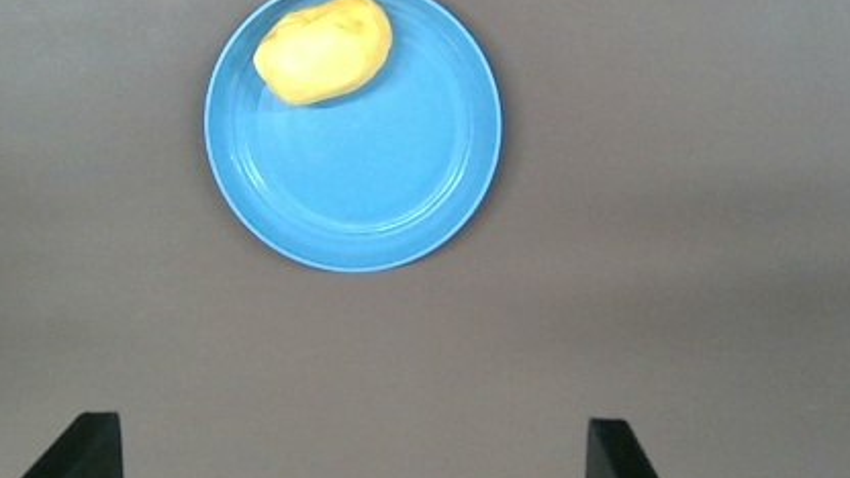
lateral move to align with the potato:
Left 1.7 inches.
the light-blue plate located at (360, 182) horizontal side vs hand:
Left.
fingers to the light-blue plate forward along the tool axis:
15.3 inches.
Own-frame vertical TCP shift toward the potato:
Up.
gripper advance to level with the potato:
13.6 inches.
